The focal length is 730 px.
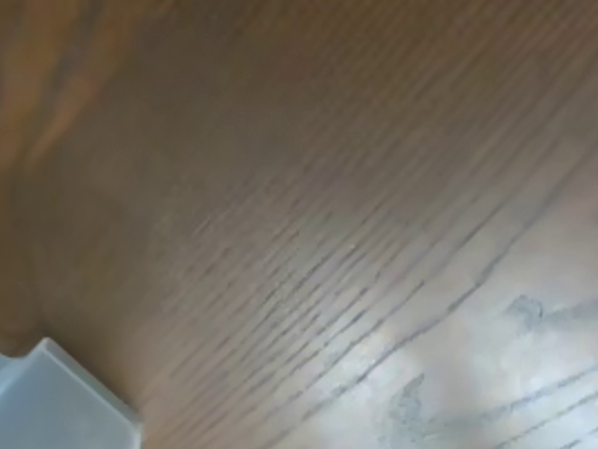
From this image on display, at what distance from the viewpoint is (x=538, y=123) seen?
27.8cm

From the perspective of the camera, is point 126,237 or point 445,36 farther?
point 126,237

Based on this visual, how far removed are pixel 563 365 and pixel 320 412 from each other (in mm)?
110

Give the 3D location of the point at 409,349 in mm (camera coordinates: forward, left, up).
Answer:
(314, -48, -55)

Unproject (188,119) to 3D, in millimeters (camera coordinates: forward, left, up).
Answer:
(282, 42, 40)

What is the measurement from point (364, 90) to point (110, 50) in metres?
0.10

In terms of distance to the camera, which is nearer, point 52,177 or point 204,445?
point 52,177

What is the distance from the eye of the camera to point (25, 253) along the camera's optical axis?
0.996 ft

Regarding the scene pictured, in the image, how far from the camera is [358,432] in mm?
330

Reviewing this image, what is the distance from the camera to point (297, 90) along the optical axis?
0.28 m

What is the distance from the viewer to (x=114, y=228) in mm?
298

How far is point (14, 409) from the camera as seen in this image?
32.7cm

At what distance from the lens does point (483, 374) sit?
318mm

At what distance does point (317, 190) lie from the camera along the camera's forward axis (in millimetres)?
290

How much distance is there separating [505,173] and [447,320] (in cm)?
6.7

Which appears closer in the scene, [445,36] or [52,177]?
[445,36]

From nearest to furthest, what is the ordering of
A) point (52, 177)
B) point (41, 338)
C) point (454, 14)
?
1. point (454, 14)
2. point (52, 177)
3. point (41, 338)

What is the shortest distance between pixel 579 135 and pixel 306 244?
11.3cm

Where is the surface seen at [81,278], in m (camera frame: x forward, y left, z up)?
(0.306, 0.093, -0.023)

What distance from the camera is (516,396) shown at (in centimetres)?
32.1

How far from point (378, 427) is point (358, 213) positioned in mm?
106

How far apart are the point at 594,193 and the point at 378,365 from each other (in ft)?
0.38

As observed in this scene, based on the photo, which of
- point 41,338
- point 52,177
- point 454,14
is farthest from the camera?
point 41,338
